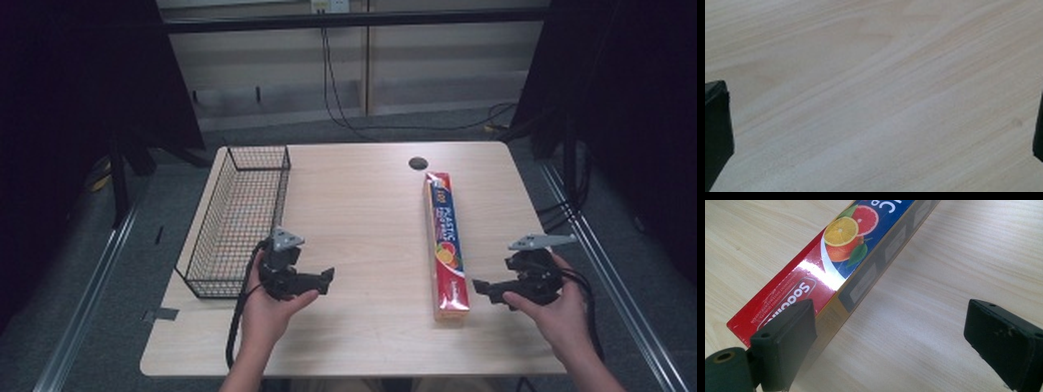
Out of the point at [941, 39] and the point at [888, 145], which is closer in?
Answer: the point at [888, 145]
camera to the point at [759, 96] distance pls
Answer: 18.4 centimeters
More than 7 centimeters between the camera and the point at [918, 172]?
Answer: yep
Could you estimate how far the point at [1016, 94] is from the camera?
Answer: 20.9 centimeters
